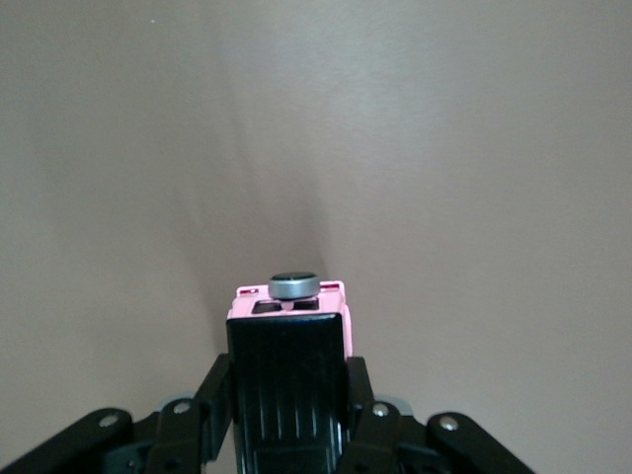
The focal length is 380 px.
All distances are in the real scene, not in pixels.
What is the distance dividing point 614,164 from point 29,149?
1.051 ft

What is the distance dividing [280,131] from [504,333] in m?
0.165

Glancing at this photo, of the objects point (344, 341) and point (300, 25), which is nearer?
point (344, 341)

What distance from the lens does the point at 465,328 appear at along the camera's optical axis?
0.686 feet

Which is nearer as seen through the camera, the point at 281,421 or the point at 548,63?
the point at 281,421

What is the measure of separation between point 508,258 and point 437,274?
0.131 ft

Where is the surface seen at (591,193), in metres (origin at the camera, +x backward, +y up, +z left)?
(-0.209, 0.025, -0.150)

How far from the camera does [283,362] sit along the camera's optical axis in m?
0.141

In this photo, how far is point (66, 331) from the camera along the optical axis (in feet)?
0.678

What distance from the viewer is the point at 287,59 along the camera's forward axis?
20.6 centimetres

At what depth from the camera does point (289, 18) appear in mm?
206

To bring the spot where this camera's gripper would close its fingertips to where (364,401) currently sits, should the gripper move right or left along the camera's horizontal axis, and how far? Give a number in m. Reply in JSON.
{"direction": "right", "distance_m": 0.026}

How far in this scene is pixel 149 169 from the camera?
0.675ft

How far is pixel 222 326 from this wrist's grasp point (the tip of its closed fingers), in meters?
0.061

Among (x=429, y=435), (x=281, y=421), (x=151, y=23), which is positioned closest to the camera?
(x=429, y=435)

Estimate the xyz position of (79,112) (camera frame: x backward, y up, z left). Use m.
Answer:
(-0.205, 0.069, 0.129)

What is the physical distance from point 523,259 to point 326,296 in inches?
4.84

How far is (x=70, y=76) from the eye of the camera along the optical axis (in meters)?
0.205

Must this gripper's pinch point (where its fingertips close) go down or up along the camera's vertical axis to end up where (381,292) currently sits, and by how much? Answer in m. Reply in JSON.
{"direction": "up", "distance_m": 0.030}

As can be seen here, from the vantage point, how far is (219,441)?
130mm

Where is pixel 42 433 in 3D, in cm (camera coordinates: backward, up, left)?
(-20.7, -10.6, 15.1)

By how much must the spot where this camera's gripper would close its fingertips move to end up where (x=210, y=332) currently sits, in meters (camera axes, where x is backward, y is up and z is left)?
(-0.044, 0.009, 0.048)

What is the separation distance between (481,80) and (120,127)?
0.649 feet

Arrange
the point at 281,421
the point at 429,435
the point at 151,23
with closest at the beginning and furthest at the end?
the point at 429,435 → the point at 281,421 → the point at 151,23

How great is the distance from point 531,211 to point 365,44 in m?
0.129

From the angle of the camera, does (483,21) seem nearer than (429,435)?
No

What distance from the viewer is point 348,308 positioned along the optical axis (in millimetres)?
199
